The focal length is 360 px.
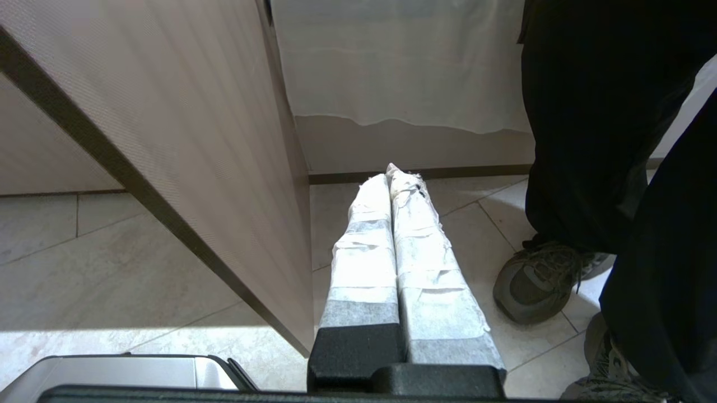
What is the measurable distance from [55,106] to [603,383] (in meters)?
0.748

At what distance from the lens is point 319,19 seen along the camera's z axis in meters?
0.561

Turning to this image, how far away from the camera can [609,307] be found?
0.572 m

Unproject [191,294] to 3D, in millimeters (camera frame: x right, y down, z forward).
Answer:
(-369, 200, 782)

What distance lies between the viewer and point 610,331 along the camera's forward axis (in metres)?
0.584

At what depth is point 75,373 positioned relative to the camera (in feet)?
1.496

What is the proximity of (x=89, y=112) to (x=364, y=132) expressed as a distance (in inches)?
24.25

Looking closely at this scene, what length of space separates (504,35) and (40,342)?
3.536 feet

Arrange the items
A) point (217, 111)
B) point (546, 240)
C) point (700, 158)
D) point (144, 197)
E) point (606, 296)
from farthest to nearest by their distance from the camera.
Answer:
point (546, 240)
point (606, 296)
point (700, 158)
point (217, 111)
point (144, 197)

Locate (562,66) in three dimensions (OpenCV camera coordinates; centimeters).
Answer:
(24.6, -16.6, 43.3)

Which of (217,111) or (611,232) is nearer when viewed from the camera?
(217,111)

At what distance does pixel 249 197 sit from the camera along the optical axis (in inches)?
15.68

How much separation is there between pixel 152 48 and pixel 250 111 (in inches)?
8.32

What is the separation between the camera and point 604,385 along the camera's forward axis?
0.570 meters

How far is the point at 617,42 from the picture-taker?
0.389 meters

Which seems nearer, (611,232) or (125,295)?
(611,232)

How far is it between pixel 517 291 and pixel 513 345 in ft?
0.336

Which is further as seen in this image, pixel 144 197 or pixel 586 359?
pixel 586 359

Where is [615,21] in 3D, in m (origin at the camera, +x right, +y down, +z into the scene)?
(0.272, -0.193, 0.377)

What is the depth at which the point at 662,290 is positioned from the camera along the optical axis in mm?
489

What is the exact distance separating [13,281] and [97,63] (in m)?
0.981

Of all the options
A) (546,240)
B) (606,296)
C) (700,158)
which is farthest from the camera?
(546,240)

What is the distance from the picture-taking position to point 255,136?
450 millimetres
